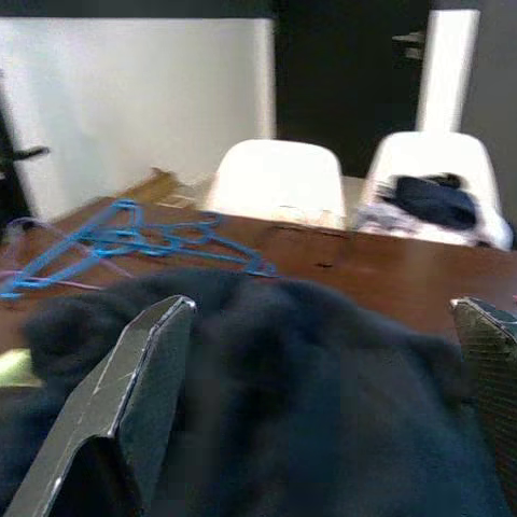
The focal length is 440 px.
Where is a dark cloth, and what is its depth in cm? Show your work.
Location: (431, 201)
Endpoints: (395, 190), (475, 215)
Size in pixels = sqrt((475 - 395)^2 + (215 - 190)^2) = 84 px
Physical size: about 18.3 cm
Depth = focal length * physical size / size in pixels = 440 * 18.3 / 84 = 95.9 cm
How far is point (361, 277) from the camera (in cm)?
63.0
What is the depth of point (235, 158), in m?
0.944
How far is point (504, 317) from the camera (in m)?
0.094
